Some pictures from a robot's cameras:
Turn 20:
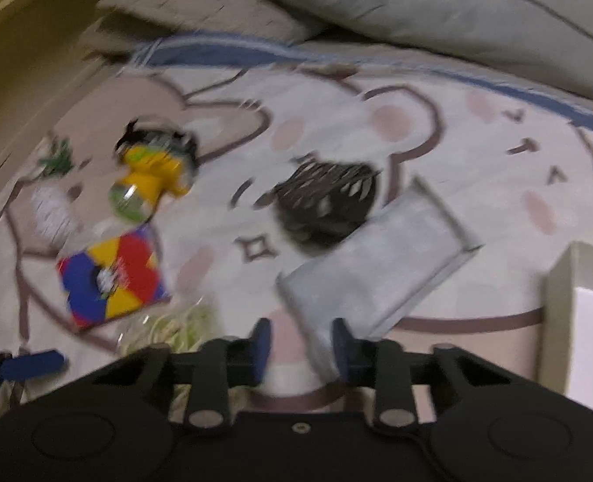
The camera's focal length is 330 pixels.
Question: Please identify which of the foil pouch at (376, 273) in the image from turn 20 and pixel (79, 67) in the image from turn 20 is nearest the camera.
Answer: the foil pouch at (376, 273) in the image from turn 20

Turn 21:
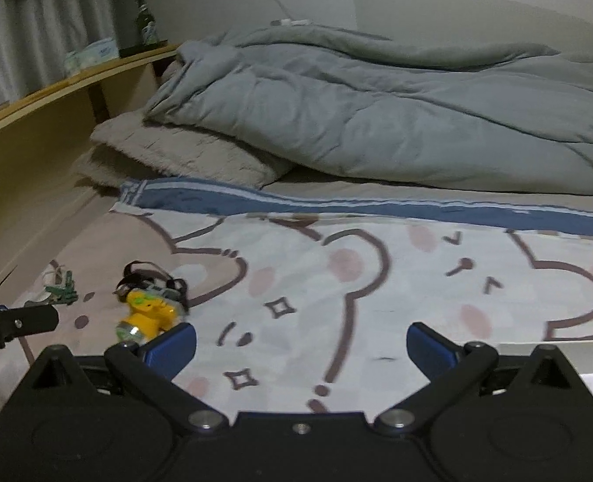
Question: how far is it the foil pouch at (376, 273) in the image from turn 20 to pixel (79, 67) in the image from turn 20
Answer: 0.791 meters

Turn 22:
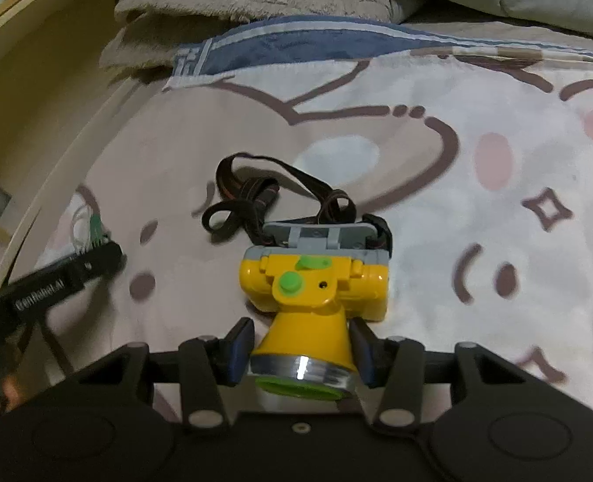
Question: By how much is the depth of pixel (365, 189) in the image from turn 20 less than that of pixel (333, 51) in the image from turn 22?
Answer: 0.081 meters

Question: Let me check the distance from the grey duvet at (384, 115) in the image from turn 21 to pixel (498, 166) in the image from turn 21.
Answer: 0.236 meters

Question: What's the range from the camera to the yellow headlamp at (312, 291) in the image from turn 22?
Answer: 0.123 meters

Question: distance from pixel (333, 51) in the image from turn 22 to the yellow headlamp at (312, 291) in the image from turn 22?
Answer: 0.279 meters

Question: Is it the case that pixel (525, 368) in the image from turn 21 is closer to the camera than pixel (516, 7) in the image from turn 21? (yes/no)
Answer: yes

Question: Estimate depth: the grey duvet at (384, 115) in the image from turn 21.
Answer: 0.576 meters

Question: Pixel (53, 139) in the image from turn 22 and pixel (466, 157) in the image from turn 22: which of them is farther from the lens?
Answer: pixel (53, 139) in the image from turn 22

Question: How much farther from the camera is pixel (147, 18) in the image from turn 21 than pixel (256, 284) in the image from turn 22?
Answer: 0.776 meters

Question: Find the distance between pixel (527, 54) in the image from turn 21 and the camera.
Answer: 0.639 meters

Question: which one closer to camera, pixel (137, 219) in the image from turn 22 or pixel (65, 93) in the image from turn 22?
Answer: pixel (137, 219) in the image from turn 22

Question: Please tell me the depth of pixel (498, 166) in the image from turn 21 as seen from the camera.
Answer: 0.489 meters

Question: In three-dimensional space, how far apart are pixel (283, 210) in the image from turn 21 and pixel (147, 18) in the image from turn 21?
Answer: 1.024 meters

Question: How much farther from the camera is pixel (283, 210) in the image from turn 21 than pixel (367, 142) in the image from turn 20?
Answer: 0.231 meters

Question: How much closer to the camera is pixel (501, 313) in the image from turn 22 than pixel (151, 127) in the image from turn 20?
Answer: 0.222 meters

